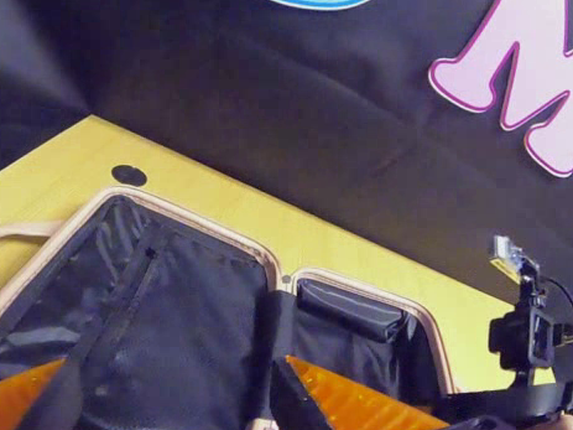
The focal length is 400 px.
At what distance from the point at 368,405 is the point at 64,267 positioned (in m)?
0.312

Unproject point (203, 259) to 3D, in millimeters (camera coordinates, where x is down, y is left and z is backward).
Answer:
(57, 91, -432)

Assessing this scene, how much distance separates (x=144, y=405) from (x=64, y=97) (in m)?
0.599

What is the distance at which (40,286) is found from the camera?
0.287m

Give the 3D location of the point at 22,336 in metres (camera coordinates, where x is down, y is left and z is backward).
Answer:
(0.115, 0.196, -0.245)

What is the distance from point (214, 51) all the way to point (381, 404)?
52.2 cm

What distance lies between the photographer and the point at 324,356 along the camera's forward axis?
45.6 centimetres

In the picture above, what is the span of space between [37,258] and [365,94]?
468mm

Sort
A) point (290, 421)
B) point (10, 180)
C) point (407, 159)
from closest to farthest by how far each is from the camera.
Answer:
1. point (290, 421)
2. point (10, 180)
3. point (407, 159)

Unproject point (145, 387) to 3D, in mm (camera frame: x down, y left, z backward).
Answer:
(157, 101, -272)

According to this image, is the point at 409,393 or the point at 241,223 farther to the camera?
the point at 241,223

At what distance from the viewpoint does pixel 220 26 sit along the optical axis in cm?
46.9

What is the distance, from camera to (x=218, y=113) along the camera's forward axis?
58.7 centimetres

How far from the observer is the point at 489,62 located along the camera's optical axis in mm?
465

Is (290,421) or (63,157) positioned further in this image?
(63,157)

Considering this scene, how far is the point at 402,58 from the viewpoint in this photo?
0.482 meters

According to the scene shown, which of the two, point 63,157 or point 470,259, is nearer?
point 63,157

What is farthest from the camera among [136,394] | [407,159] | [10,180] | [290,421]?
[407,159]

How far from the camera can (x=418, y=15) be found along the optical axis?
1.420 ft

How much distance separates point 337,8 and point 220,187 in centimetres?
39.3

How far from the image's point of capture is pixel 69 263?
33.0 centimetres

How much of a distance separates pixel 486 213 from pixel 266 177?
1.337 feet

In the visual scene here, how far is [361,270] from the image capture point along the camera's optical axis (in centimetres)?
68.8
